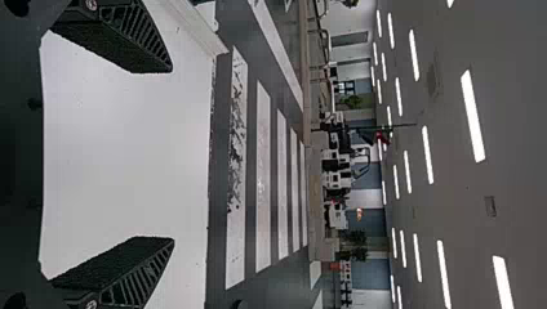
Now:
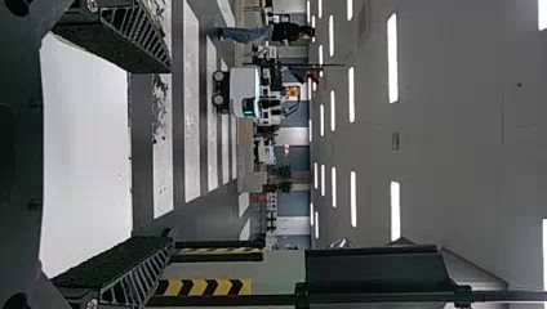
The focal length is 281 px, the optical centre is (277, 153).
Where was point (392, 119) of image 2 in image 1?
[482, 180]
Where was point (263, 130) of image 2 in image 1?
[334, 194]
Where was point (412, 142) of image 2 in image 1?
[513, 207]
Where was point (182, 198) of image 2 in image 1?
[253, 268]
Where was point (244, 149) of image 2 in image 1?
[314, 215]
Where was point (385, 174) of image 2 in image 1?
[483, 246]
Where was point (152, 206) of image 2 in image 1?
[224, 276]
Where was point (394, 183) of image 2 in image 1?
[496, 258]
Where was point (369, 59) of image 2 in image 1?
[444, 117]
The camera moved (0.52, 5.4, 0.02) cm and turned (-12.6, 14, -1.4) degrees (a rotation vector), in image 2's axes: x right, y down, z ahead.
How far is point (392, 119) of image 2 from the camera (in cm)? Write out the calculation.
Match in image 1: (482, 180)
Lens distortion: small
Without the rotation = (482, 180) rotated by (12.6, -14, 1.4) degrees = (391, 122)
Parallax in y = 122 − 119 = 3 px, too small to triangulate
Depth by eye ≈ 416.7 cm
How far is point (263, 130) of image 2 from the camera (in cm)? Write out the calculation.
Match in image 1: (334, 194)
Lens distortion: small
Without the rotation = (334, 194) rotated by (12.6, -14, 1.4) degrees = (264, 132)
Parallax in y = 132 − 130 = 2 px, too small to triangulate
Depth by eye ≈ 1053.1 cm
